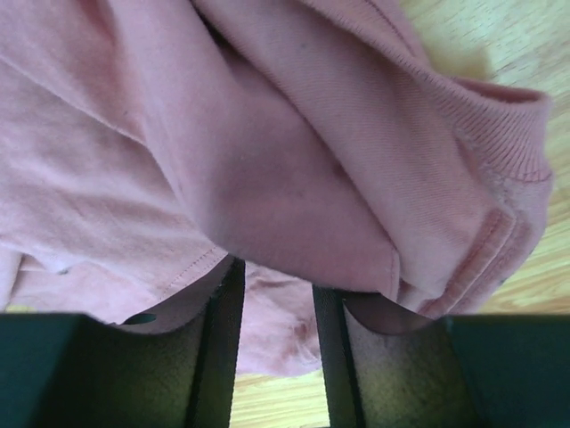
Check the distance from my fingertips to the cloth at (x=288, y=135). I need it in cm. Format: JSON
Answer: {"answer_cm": 6.8}
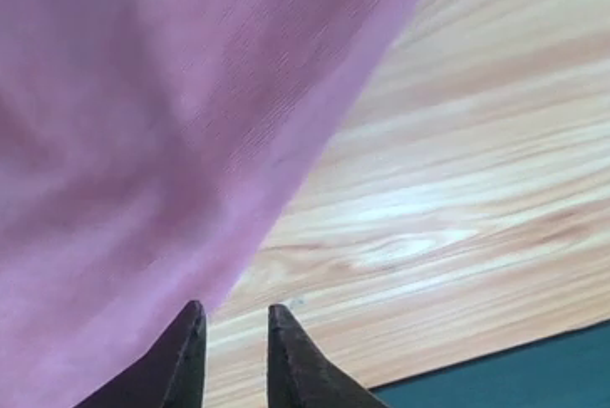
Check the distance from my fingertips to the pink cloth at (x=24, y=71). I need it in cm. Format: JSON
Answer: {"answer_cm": 7.0}
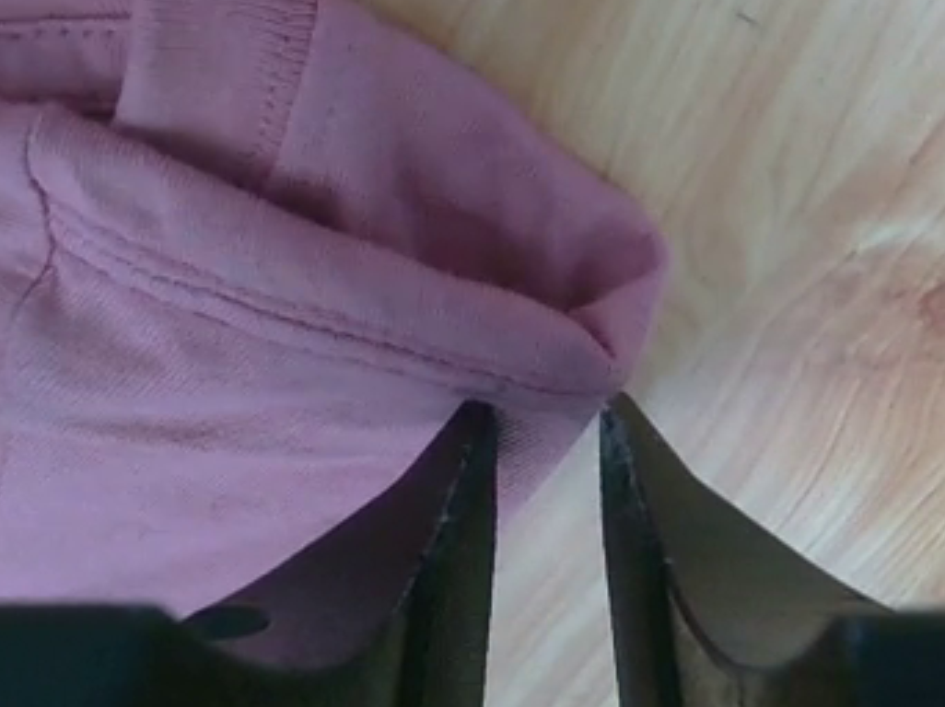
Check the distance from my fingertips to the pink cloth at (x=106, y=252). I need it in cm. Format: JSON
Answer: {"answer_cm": 6.2}
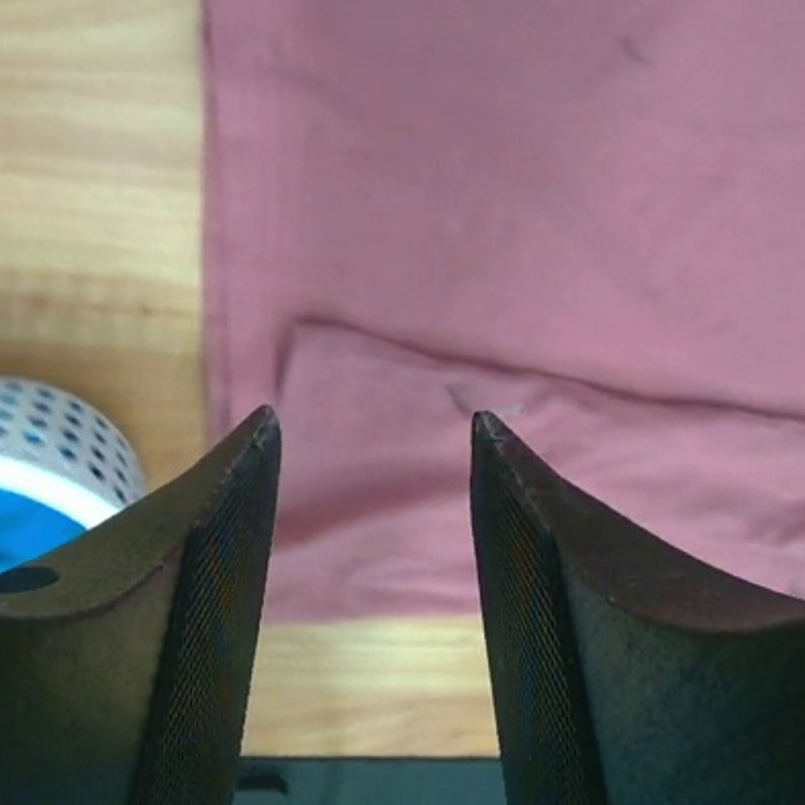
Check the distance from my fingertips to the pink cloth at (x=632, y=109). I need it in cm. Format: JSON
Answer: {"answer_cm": 19.3}
